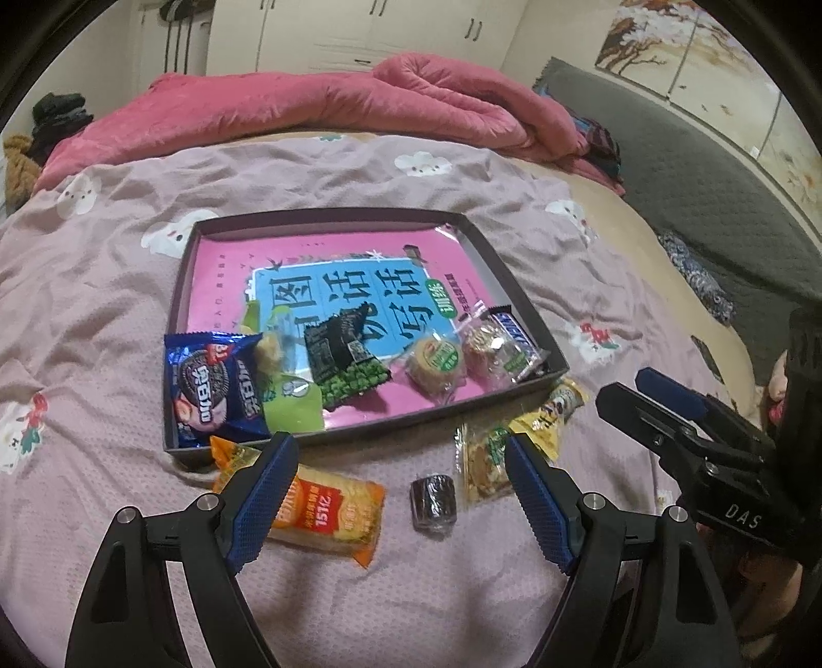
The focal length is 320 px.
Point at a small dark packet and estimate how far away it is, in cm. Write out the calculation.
Position in the image: (343, 367)
Edge pixels: (333, 316), (357, 395)
Size in the image = sqrt((357 - 333)**2 + (395 - 316)**2) = 83 px
True size ~ 5.7 cm
Distance from the camera = focal length * true size / size in the image = 320 * 5.7 / 83 = 22.0 cm
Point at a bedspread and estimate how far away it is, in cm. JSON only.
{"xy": [412, 93], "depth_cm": 58.8}
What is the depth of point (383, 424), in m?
0.184
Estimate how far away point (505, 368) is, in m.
0.229
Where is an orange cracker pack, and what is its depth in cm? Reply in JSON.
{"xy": [327, 511], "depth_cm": 14.7}
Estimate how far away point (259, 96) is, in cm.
44.0
